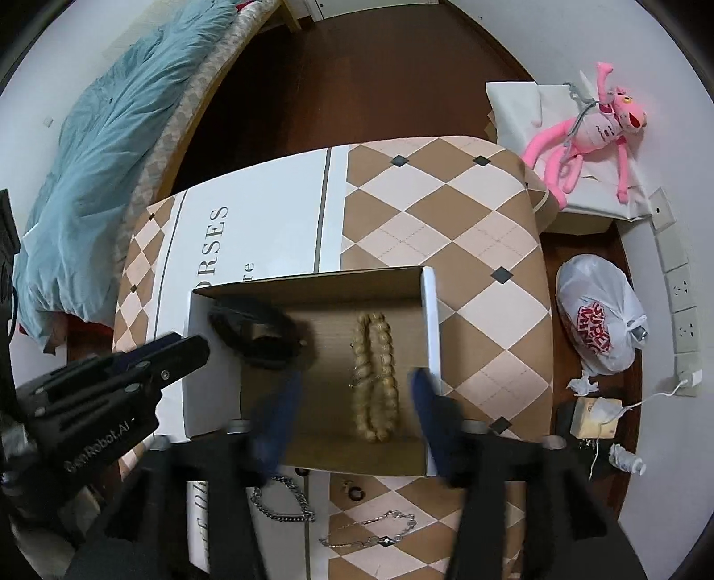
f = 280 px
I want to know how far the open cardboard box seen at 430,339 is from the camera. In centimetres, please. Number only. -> 13.8
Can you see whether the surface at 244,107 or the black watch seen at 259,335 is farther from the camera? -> surface at 244,107
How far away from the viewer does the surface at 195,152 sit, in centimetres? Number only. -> 101.6
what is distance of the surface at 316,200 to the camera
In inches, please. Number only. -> 10.2
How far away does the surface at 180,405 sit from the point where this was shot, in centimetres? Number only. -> 25.3
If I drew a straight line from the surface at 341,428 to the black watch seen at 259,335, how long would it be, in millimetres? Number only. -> 110
